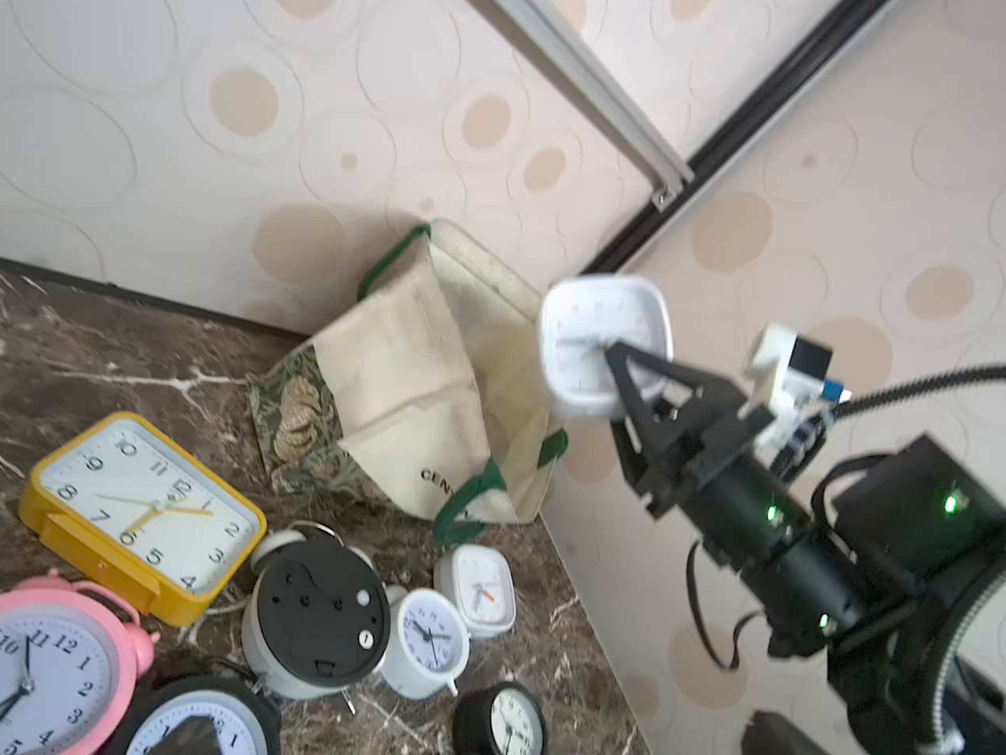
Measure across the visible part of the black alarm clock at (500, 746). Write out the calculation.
Physical size: about 9.3 cm
Edge pixels: (453, 746), (549, 746)
Apparent size = 549 - 453 = 96 px
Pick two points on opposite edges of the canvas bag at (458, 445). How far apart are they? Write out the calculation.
Physical size: about 25.8 cm
Edge pixels: (340, 317), (528, 521)
Apparent size = sqrt((528 - 340)^2 + (521 - 317)^2) = 277 px
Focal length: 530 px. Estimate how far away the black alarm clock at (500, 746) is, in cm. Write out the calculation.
Depth = focal length * physical size / apparent size = 530 * 9.3 / 96 = 51.3 cm
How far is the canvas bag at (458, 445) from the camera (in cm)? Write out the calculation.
Depth = focal length * physical size / apparent size = 530 * 25.8 / 277 = 49.4 cm
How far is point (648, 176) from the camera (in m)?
0.753
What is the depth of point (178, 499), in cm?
42.5
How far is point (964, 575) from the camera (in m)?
0.266
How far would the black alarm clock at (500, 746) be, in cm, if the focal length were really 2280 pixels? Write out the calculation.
Depth = focal length * physical size / apparent size = 2280 * 9.3 / 96 = 220.9 cm
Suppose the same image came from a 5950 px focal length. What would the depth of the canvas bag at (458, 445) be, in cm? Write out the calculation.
Depth = focal length * physical size / apparent size = 5950 * 25.8 / 277 = 554.2 cm
